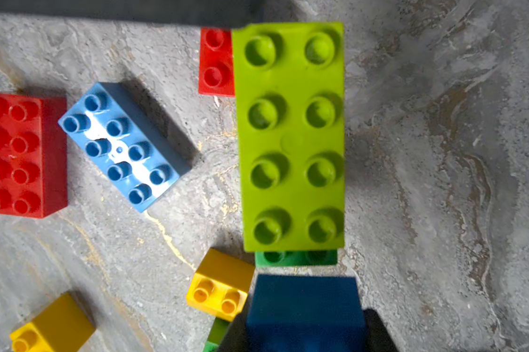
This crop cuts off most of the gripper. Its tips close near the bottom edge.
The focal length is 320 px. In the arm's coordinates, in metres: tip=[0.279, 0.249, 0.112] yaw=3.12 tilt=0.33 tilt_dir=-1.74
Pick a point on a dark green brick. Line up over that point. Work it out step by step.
Dark green brick: at (295, 258)
Where the gripper would land: (308, 332)
Error right in the image ≈ -0.004 m
Error up in the image ≈ 0.015 m
Image right, in the arm's axes = (cos(yaw), sin(yaw)) = (cos(3.12), sin(3.12)) = (-1.000, 0.022)
Image up, in the arm's axes = (-sin(yaw), cos(yaw)) = (-0.022, -1.000)
Move = error right × image right + error up × image up = -0.004 × (-1.000, 0.022) + 0.015 × (-0.022, -1.000) = (0.004, -0.015) m
New position = tip + move = (0.279, 0.249) + (0.004, -0.015) = (0.283, 0.234) m
Distance to move = √(0.004² + (-0.015)²) = 0.016 m
Lined up to begin with (within 0.02 m)? 0.016 < 0.02, so yes
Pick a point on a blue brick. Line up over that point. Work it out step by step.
Blue brick: at (304, 331)
Where the gripper would land: (308, 332)
Error right in the image ≈ -0.001 m
Error up in the image ≈ 0.009 m
Image right, in the arm's axes = (cos(yaw), sin(yaw)) = (cos(3.12), sin(3.12)) = (-1.000, 0.022)
Image up, in the arm's axes = (-sin(yaw), cos(yaw)) = (-0.022, -1.000)
Move = error right × image right + error up × image up = -0.001 × (-1.000, 0.022) + 0.009 × (-0.022, -1.000) = (0.001, -0.009) m
New position = tip + move = (0.279, 0.249) + (0.001, -0.009) = (0.280, 0.240) m
Distance to move = √(0.001² + (-0.009)²) = 0.009 m
Lined up to begin with (within 0.02 m)? 0.009 < 0.02, so yes
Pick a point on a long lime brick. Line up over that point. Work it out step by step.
Long lime brick: at (290, 135)
Where the gripper would land: (308, 332)
Error right in the image ≈ -0.005 m
Error up in the image ≈ 0.055 m
Image right, in the arm's axes = (cos(yaw), sin(yaw)) = (cos(3.12), sin(3.12)) = (-1.000, 0.022)
Image up, in the arm's axes = (-sin(yaw), cos(yaw)) = (-0.022, -1.000)
Move = error right × image right + error up × image up = -0.005 × (-1.000, 0.022) + 0.055 × (-0.022, -1.000) = (0.004, -0.055) m
New position = tip + move = (0.279, 0.249) + (0.004, -0.055) = (0.283, 0.194) m
Distance to move = √(0.004² + (-0.055)²) = 0.055 m
Lined up to begin with (within 0.02 m)? 0.055 ≥ 0.02, so no
